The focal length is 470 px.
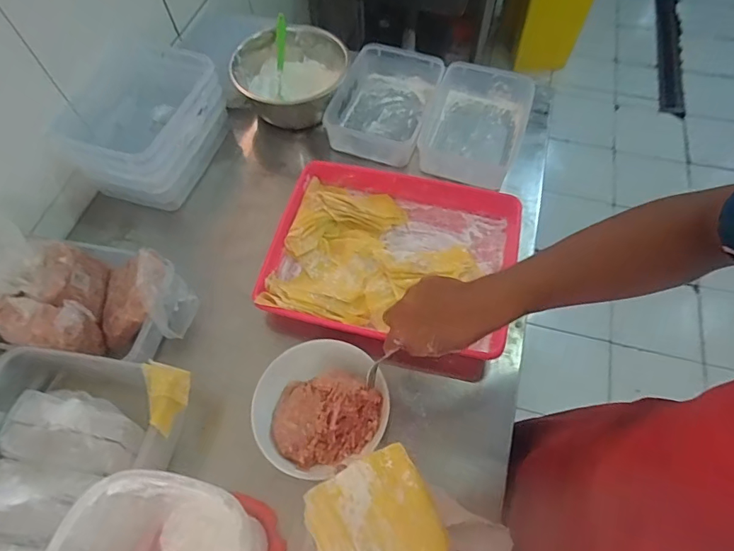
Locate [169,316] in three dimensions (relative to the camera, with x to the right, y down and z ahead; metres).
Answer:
(-0.265, 0.056, 0.644)

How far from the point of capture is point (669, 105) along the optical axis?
202.4 centimetres

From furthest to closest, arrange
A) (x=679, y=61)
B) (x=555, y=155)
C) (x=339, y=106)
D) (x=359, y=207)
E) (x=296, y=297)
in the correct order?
1. (x=679, y=61)
2. (x=555, y=155)
3. (x=339, y=106)
4. (x=359, y=207)
5. (x=296, y=297)

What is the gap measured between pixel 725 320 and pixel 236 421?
150.6cm

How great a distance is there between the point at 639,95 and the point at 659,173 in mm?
400

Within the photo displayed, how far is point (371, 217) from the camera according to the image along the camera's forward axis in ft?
2.49

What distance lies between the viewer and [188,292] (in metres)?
0.66

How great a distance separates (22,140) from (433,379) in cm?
70.9

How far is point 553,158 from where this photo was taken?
6.180 ft

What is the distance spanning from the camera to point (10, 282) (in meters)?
0.62

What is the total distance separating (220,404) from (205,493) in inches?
8.94

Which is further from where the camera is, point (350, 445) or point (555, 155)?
point (555, 155)

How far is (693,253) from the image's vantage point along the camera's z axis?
1.290ft

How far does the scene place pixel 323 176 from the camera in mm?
784

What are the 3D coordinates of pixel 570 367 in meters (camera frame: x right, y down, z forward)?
(0.681, 0.309, 1.547)

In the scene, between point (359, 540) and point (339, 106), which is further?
point (339, 106)

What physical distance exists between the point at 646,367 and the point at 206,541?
144.7cm

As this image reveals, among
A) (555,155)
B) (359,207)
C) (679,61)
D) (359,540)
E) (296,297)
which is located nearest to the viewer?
(359,540)

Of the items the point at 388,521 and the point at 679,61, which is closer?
the point at 388,521

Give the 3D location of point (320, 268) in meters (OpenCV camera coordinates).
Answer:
(-0.071, -0.012, 0.737)

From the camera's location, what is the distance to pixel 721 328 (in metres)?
1.43

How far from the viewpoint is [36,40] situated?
0.68 metres

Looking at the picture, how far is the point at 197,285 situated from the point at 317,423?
298mm
